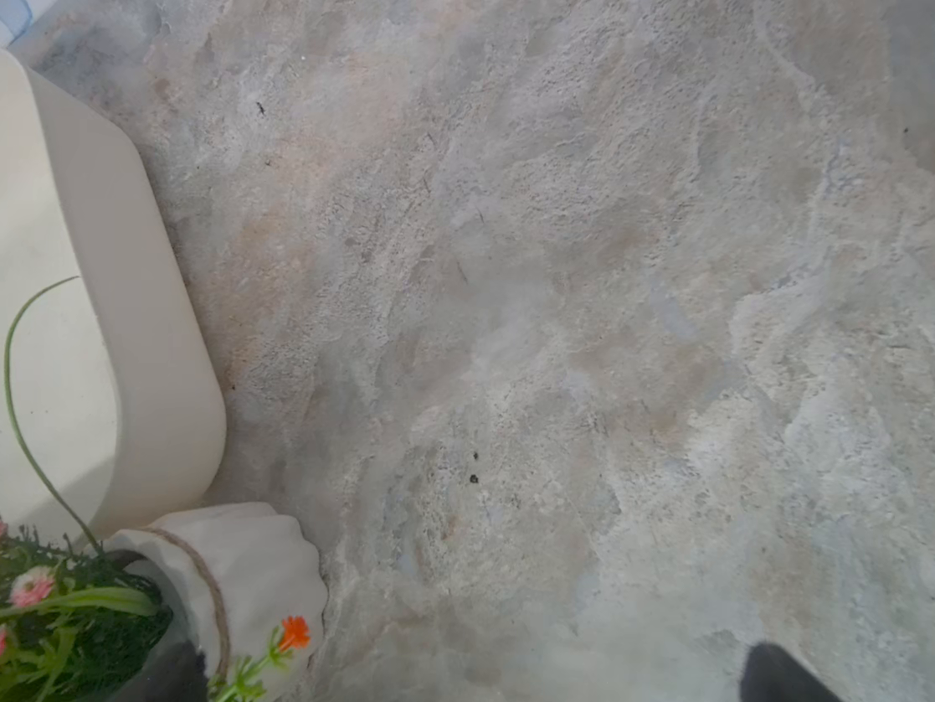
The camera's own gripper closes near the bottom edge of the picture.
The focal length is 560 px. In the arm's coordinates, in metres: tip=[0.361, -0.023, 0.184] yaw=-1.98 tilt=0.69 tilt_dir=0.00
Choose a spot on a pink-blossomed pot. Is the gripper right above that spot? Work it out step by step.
Pink-blossomed pot: pixel (234, 560)
Where the gripper would land: (606, 532)
Error right in the picture ≈ -0.159 m
Error up in the picture ≈ -0.011 m
Picture right, in the arm's axes = (cos(yaw), sin(yaw)) = (cos(-1.98), sin(-1.98)) = (-0.398, -0.917)
Picture up, in the arm's axes = (-sin(yaw), cos(yaw)) = (0.917, -0.398)
Move = error right * picture right + error up * picture up = -0.159 * (-0.398, -0.917) + (-0.011) * (0.917, -0.398) = (0.053, 0.150) m
Goal = tip + move = (0.361, -0.023) + (0.053, 0.150) = (0.414, 0.127) m
Distance to move = sqrt(0.053^2 + 0.150^2) = 0.159 m
Lined up (within 0.02 m)? 0.159 >= 0.02, so no
